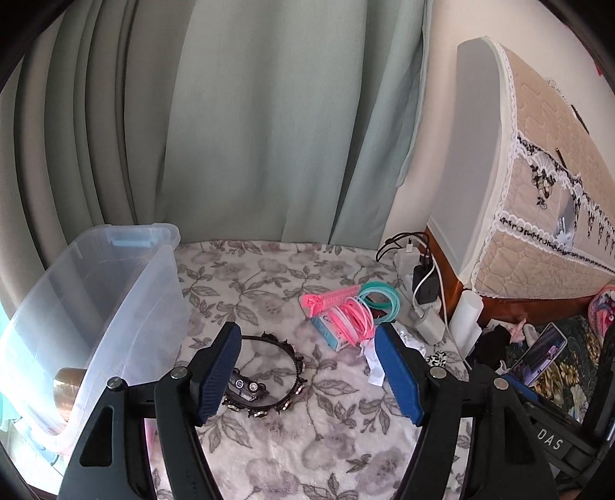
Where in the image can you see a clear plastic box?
[96,300]

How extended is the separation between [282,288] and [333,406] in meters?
0.23

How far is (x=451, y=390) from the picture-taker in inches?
2.36

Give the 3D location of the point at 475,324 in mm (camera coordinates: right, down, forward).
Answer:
(316, 112, 347)

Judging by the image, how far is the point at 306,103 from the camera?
328mm

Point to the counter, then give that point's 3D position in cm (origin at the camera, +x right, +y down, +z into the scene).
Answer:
(308, 442), at (0.2, 21.1, 22.1)

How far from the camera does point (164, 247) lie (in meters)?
0.24

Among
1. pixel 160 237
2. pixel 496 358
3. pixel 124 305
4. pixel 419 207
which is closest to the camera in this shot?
pixel 124 305

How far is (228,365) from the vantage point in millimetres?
91

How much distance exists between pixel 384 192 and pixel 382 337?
1.406 ft

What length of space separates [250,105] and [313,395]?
0.46 m

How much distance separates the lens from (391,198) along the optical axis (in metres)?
0.49

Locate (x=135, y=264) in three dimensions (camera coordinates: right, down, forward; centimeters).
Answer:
(-27.0, 0.1, 30.2)

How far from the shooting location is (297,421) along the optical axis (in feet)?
0.80

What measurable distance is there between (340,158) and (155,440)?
1.707 feet

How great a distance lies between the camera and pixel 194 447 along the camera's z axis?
43mm

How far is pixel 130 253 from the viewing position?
0.29m

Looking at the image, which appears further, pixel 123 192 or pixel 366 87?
pixel 123 192

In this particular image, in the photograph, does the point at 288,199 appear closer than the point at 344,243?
Yes
